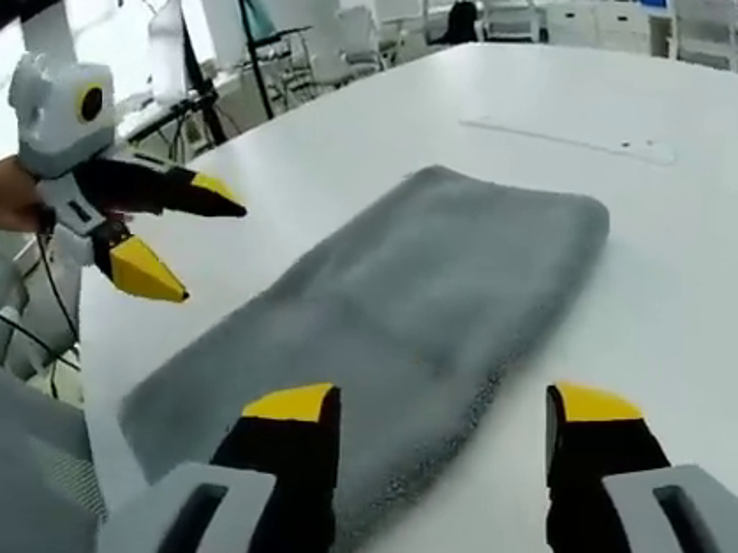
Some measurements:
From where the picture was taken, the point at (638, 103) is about 407 mm away.
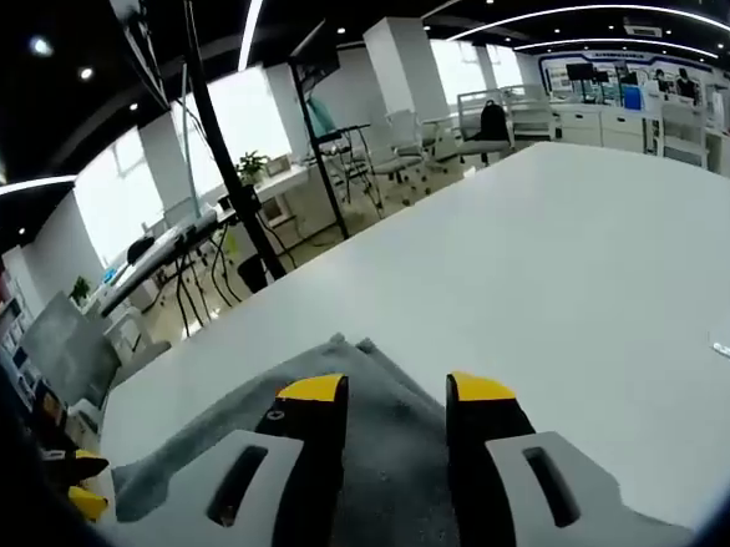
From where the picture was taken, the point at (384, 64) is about 3154 mm away.
